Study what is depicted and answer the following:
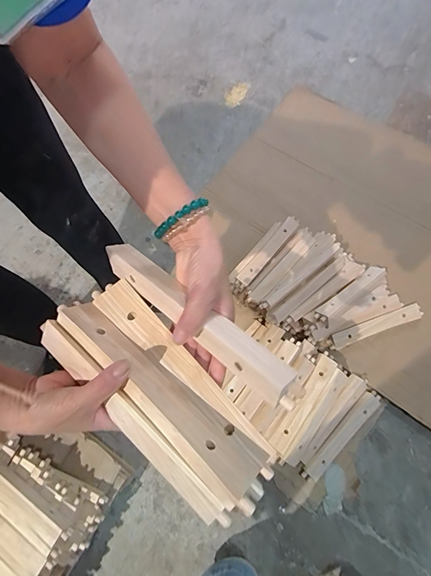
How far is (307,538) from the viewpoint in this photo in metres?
0.752

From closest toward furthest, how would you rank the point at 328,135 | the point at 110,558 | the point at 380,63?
the point at 110,558 < the point at 328,135 < the point at 380,63

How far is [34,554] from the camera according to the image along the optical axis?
0.601 m

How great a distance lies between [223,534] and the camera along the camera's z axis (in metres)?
0.761

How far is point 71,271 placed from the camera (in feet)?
3.378

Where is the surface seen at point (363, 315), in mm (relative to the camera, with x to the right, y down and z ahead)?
(392, 72, 866)

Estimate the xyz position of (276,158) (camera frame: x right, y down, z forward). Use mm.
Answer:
(209, -445, 1122)

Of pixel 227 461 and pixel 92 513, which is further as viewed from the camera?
pixel 92 513

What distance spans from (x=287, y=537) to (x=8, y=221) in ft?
4.080

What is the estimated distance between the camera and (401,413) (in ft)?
2.673

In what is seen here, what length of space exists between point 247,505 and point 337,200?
0.960m

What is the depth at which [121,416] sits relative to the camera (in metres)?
0.315

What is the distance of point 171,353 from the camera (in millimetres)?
351

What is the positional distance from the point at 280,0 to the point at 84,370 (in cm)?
175.6

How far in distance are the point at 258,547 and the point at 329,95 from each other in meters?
1.414

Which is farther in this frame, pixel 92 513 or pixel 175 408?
pixel 92 513

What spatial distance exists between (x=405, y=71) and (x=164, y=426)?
149.1cm

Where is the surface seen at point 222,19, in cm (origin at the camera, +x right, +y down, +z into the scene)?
(3.1, -112.9, 137.6)

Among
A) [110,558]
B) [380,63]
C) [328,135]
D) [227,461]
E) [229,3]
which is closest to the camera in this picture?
[227,461]

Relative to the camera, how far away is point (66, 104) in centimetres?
31.4

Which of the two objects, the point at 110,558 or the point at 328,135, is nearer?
the point at 110,558

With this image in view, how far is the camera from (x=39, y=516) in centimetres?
62.3

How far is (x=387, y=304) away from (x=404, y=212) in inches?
12.90
